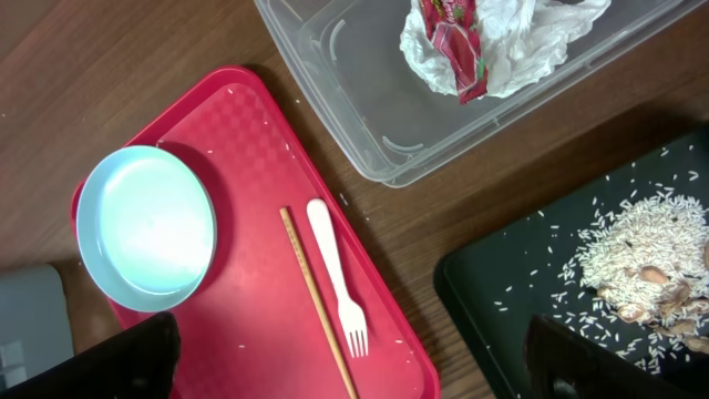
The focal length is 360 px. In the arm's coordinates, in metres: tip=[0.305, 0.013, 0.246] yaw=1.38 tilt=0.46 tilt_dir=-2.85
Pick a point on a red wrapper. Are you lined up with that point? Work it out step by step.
Red wrapper: pixel (459, 40)
Where the gripper would land: (412, 228)
Offset right in the image ≈ 0.039 m
Offset up in the image ≈ 0.159 m
Image right, in the arm's axes = (cos(yaw), sin(yaw)) = (cos(1.38), sin(1.38)) = (0.190, 0.982)
Image up, in the arm's axes = (-sin(yaw), cos(yaw)) = (-0.982, 0.190)
Move = offset right · image right + offset up · image up = 0.039 · (0.190, 0.982) + 0.159 · (-0.982, 0.190) = (-0.149, 0.069) m
Target = tip + move = (0.305, 0.013) + (-0.149, 0.069) = (0.156, 0.082) m
Distance to move = √((-0.149)² + 0.069²) = 0.164 m
Lined up (within 0.02 m)? 0.164 ≥ 0.02, so no
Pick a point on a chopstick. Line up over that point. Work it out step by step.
Chopstick: pixel (284, 210)
Where the gripper would land: (412, 228)
Offset right in the image ≈ -0.130 m
Offset up in the image ≈ 0.016 m
Image right, in the arm's axes = (cos(yaw), sin(yaw)) = (cos(1.38), sin(1.38)) = (0.190, 0.982)
Image up, in the arm's axes = (-sin(yaw), cos(yaw)) = (-0.982, 0.190)
Move = offset right · image right + offset up · image up = -0.130 · (0.190, 0.982) + 0.016 · (-0.982, 0.190) = (-0.040, -0.125) m
Target = tip + move = (0.305, 0.013) + (-0.040, -0.125) = (0.265, -0.112) m
Distance to move = √((-0.040)² + (-0.125)²) = 0.131 m
Lined up to begin with (within 0.02 m)? 0.131 ≥ 0.02, so no
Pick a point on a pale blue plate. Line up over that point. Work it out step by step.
Pale blue plate: pixel (146, 228)
Where the gripper would land: (412, 228)
Offset right in the image ≈ -0.304 m
Offset up in the image ≈ -0.011 m
Image right, in the arm's axes = (cos(yaw), sin(yaw)) = (cos(1.38), sin(1.38)) = (0.190, 0.982)
Image up, in the arm's axes = (-sin(yaw), cos(yaw)) = (-0.982, 0.190)
Move = offset right · image right + offset up · image up = -0.304 · (0.190, 0.982) + (-0.011) · (-0.982, 0.190) = (-0.047, -0.301) m
Target = tip + move = (0.305, 0.013) + (-0.047, -0.301) = (0.258, -0.288) m
Distance to move = √((-0.047)² + (-0.301)²) = 0.305 m
Lined up to begin with (within 0.02 m)? 0.305 ≥ 0.02, so no
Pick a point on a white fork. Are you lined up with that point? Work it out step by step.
White fork: pixel (352, 320)
Where the gripper would land: (412, 228)
Offset right in the image ≈ -0.057 m
Offset up in the image ≈ -0.092 m
Image right, in the arm's axes = (cos(yaw), sin(yaw)) = (cos(1.38), sin(1.38)) = (0.190, 0.982)
Image up, in the arm's axes = (-sin(yaw), cos(yaw)) = (-0.982, 0.190)
Move = offset right · image right + offset up · image up = -0.057 · (0.190, 0.982) + (-0.092) · (-0.982, 0.190) = (0.080, -0.073) m
Target = tip + move = (0.305, 0.013) + (0.080, -0.073) = (0.385, -0.060) m
Distance to move = √(0.080² + (-0.073)²) = 0.108 m
Lined up (within 0.02 m)? 0.108 ≥ 0.02, so no
